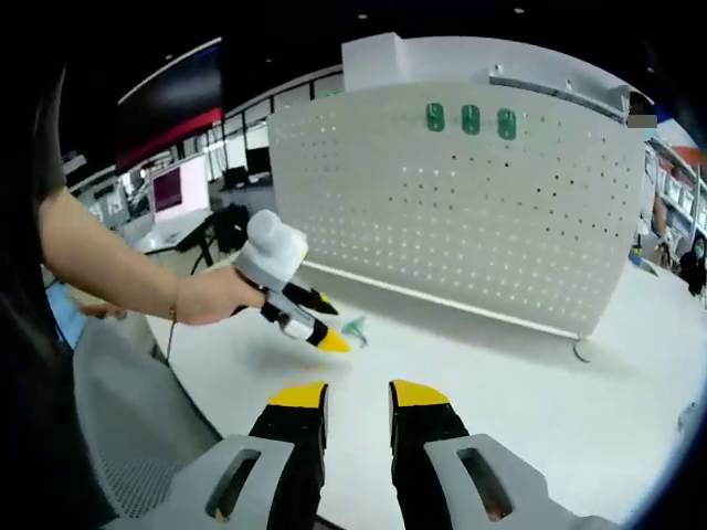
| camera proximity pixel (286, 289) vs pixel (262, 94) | Pixel (286, 289) |
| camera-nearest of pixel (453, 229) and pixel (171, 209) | Pixel (453, 229) |
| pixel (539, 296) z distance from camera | 298 mm |
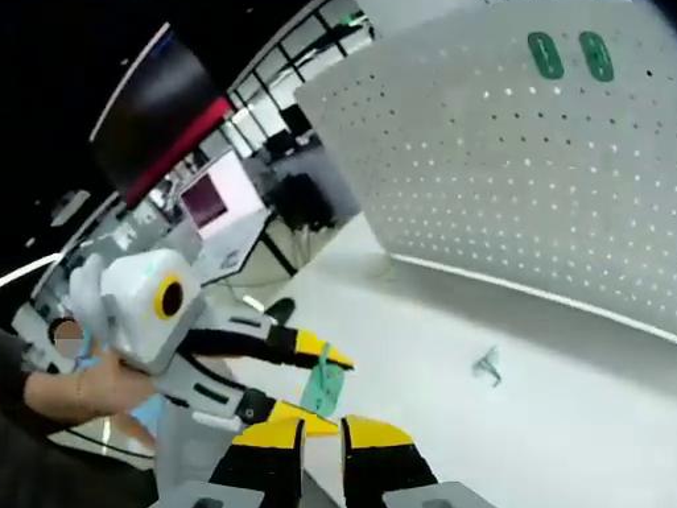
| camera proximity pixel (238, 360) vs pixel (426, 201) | Pixel (426, 201) |
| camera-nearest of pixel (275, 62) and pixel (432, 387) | Pixel (432, 387) |
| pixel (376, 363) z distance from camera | 389 mm |
